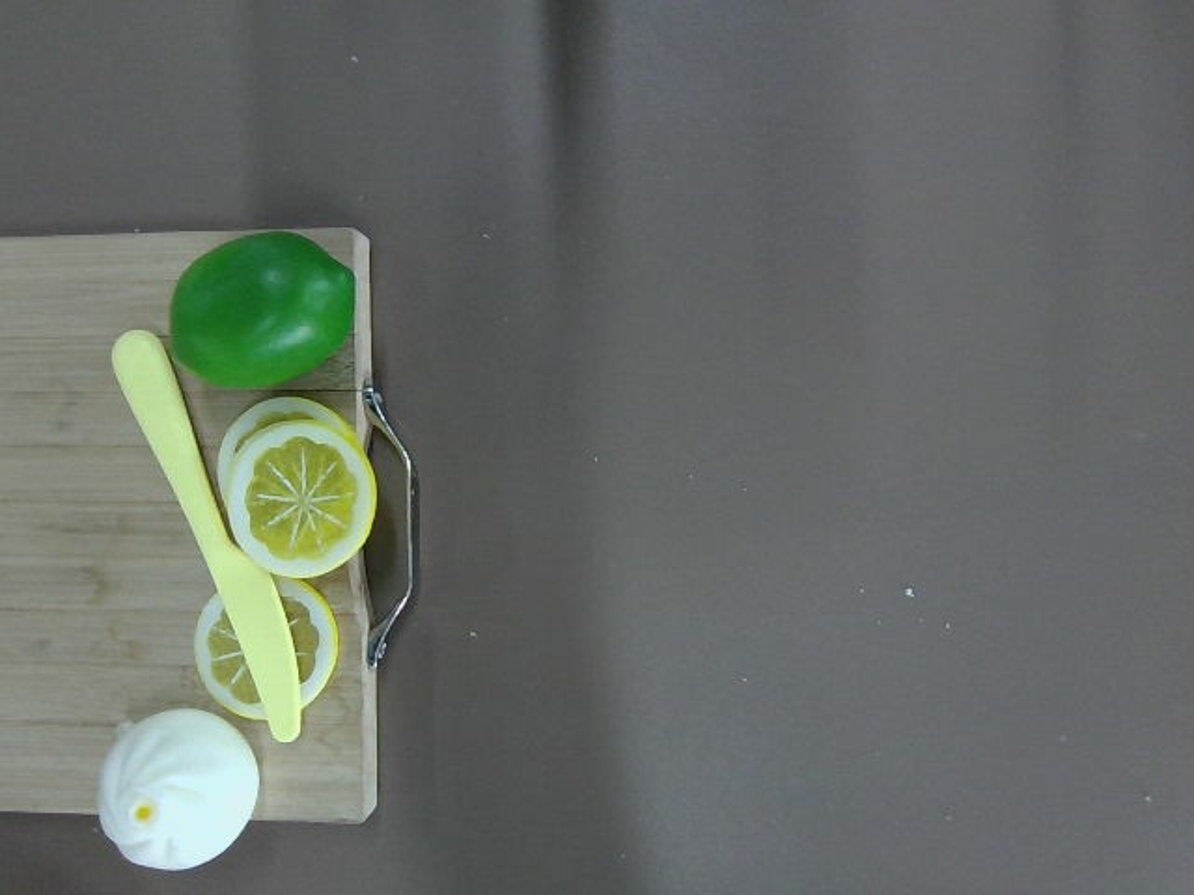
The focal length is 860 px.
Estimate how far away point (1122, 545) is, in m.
0.34
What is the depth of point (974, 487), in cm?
34.1
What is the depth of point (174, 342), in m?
0.31
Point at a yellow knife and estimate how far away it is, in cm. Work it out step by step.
Pixel: (202, 524)
Opposite edges: (131, 333), (300, 719)
Size in pixels = sqrt((300 - 131)^2 + (719 - 333)^2) = 421 px
True size: about 16.7 cm
Depth = focal length * true size / size in pixels = 860 * 16.7 / 421 = 34.1 cm
